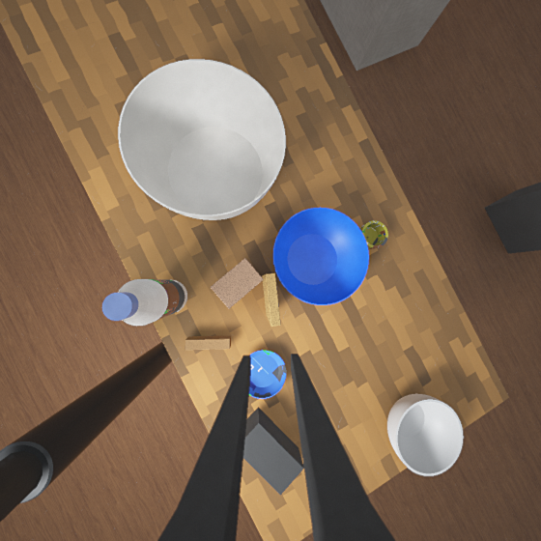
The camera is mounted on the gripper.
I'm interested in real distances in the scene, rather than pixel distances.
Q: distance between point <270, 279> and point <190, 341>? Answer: around 17.9 cm
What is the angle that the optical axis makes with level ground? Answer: around 84°
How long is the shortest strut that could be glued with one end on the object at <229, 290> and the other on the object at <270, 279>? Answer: around 0.5 cm
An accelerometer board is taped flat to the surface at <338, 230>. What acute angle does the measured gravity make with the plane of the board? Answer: around 37°
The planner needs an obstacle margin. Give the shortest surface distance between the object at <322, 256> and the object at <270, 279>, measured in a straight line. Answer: around 0.8 cm
